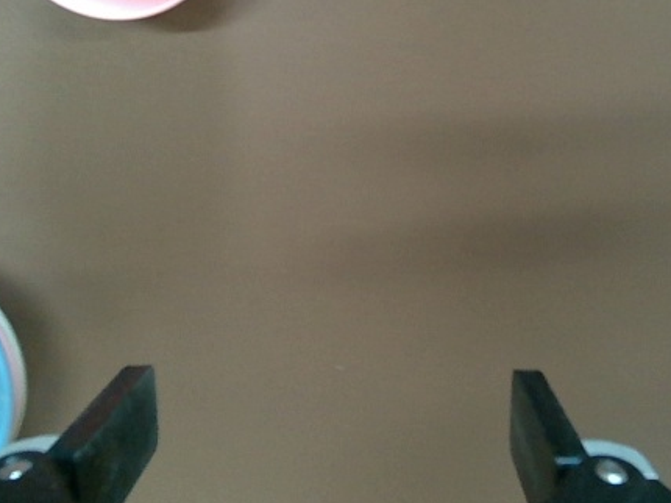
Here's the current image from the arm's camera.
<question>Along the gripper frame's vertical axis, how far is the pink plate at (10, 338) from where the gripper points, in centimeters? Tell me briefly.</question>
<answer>It's 8.8 cm down.</answer>
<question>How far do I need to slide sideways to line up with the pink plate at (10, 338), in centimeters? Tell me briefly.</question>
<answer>Should be 24.2 cm to the left.</answer>
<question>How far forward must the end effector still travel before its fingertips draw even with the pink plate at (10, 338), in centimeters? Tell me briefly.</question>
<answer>24.2 cm more.</answer>
